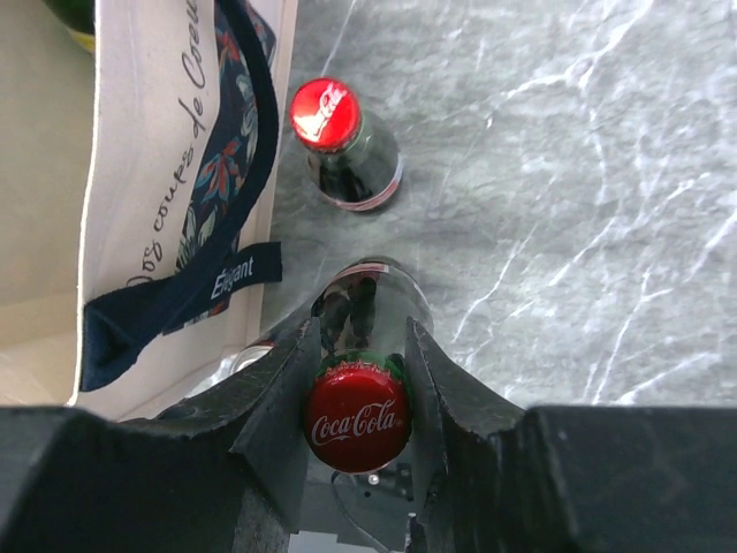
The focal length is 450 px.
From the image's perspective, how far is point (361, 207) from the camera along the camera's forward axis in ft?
0.94

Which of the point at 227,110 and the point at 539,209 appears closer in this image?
the point at 227,110

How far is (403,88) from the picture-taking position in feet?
1.33

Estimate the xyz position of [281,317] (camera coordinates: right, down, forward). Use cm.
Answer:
(-9.1, 4.1, 42.8)

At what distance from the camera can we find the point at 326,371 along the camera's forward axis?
115mm

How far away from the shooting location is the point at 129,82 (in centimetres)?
17.9

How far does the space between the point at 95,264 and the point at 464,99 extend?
33.1 cm

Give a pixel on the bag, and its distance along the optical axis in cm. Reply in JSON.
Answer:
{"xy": [138, 195], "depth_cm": 20.6}

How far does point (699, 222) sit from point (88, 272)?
466mm

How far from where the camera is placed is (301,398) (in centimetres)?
8.9

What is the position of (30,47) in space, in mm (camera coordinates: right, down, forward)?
(-241, -157, 311)

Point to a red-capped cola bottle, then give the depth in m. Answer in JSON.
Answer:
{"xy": [355, 423], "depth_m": 0.113}

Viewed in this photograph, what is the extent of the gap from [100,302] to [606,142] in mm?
406

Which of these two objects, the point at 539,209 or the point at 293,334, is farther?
the point at 539,209

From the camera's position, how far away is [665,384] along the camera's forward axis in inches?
16.40

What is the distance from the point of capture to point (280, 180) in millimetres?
419

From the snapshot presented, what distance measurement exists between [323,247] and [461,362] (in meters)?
0.17

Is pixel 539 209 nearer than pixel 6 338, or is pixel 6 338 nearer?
pixel 6 338

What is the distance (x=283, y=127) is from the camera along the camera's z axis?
16.38 inches
